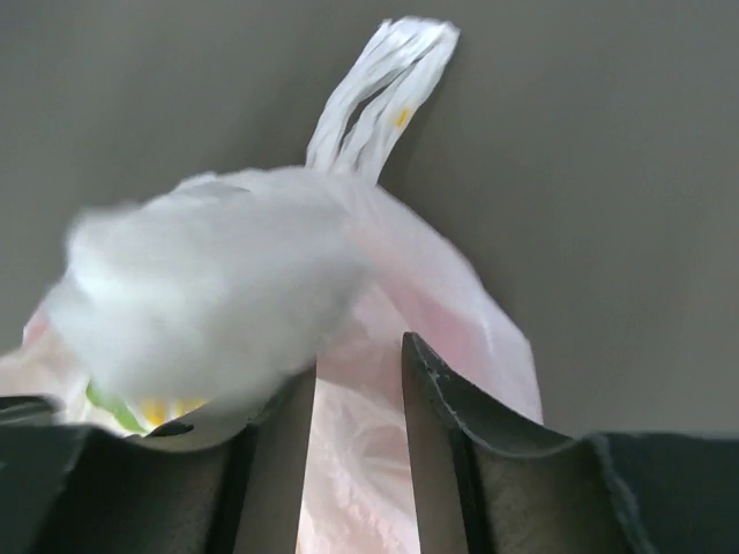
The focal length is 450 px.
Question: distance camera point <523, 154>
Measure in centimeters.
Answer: About 24.3 centimeters

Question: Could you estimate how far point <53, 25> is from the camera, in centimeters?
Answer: About 27.7 centimeters

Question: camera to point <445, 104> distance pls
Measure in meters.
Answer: About 0.247 meters

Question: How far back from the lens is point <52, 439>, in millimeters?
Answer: About 33 millimeters

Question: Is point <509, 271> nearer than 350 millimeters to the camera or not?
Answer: Yes

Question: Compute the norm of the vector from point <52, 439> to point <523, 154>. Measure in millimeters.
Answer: About 249 millimeters

